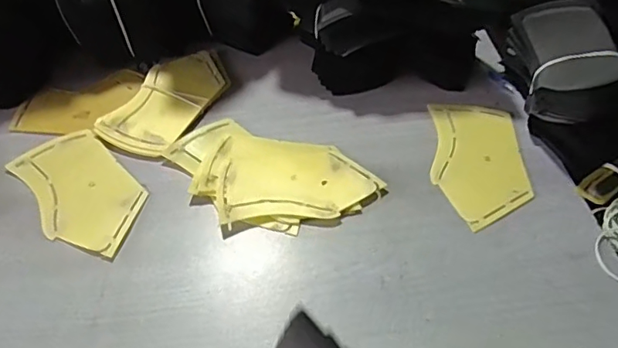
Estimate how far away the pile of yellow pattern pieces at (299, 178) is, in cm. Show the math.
Edge pixels: (198, 164), (379, 191)
Real size ~ 15.6 cm
Apparent size = sqrt((379 - 198)**2 + (191 - 164)**2) = 183 px
Focal length ~ 530 px
Distance = focal length * real size / apparent size = 530 * 15.6 / 183 = 45.2 cm
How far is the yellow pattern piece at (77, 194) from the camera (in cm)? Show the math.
Edge pixels: (16, 157), (111, 259)
Real size ~ 11.8 cm
Apparent size = sqrt((111 - 16)**2 + (259 - 157)**2) = 139 px
Distance = focal length * real size / apparent size = 530 * 11.8 / 139 = 45.0 cm
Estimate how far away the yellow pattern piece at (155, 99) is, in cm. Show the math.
Edge pixels: (116, 147), (216, 52)
Real size ~ 13.5 cm
Apparent size = sqrt((216 - 116)**2 + (147 - 52)**2) = 138 px
Distance = focal length * real size / apparent size = 530 * 13.5 / 138 = 51.8 cm
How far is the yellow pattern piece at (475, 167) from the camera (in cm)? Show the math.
Edge pixels: (475, 106), (475, 232)
Real size ~ 11.2 cm
Apparent size = 232 - 106 = 126 px
Distance = focal length * real size / apparent size = 530 * 11.2 / 126 = 47.1 cm
